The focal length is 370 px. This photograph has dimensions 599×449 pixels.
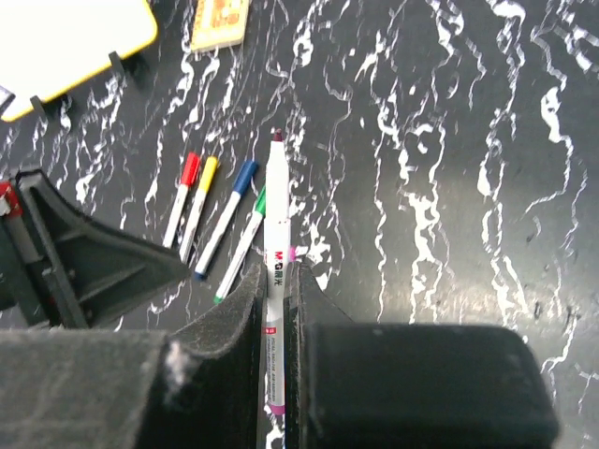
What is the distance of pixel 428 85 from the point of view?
369mm

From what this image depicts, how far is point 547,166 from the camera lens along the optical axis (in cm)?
30.6

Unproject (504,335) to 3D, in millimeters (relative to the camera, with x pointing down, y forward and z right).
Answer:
(10, 35, 20)

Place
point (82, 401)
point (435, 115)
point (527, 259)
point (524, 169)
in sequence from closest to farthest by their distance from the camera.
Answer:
1. point (82, 401)
2. point (527, 259)
3. point (524, 169)
4. point (435, 115)

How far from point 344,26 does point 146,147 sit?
29.0cm

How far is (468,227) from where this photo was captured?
0.314 meters

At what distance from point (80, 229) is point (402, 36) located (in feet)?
1.202

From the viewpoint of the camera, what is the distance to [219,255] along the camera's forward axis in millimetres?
391

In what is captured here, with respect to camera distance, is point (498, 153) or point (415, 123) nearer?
point (498, 153)

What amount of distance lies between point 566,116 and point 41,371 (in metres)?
0.394

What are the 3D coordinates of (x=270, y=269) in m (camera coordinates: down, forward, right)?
(0.016, 0.138, -0.011)

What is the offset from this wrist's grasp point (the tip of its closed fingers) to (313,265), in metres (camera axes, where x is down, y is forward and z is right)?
(0.019, 0.202, 0.020)

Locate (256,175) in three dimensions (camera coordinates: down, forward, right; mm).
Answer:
(-58, 407, -48)

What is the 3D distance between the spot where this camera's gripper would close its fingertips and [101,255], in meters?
0.146

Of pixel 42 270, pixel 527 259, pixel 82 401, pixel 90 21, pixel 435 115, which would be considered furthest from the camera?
pixel 90 21

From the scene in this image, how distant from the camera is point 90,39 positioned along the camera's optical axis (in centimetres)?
51.9

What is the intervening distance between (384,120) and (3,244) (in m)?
0.325

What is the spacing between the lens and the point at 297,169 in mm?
391

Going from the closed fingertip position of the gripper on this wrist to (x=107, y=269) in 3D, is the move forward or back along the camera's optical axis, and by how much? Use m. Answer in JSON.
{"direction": "forward", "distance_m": 0.089}

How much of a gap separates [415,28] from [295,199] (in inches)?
8.95

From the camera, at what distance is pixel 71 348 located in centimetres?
3.3

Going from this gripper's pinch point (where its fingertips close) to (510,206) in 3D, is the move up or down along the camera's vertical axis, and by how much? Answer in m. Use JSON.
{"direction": "up", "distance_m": 0.035}

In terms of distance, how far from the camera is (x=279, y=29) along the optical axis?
46.5 centimetres

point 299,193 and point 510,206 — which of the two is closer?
point 510,206

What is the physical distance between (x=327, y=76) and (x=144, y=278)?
0.296 meters

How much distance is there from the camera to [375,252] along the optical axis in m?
0.335

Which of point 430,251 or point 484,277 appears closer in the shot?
point 484,277
